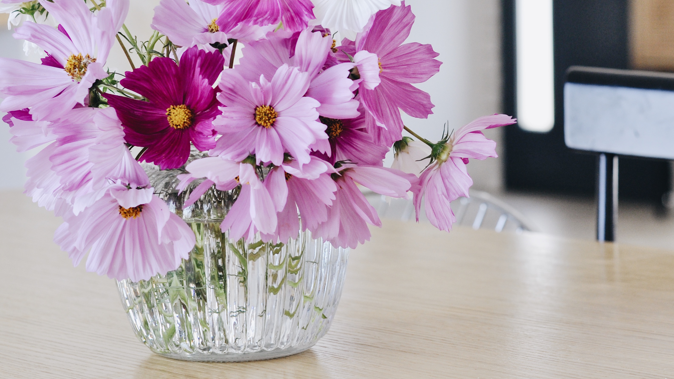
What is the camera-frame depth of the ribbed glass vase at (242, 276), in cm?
125.2
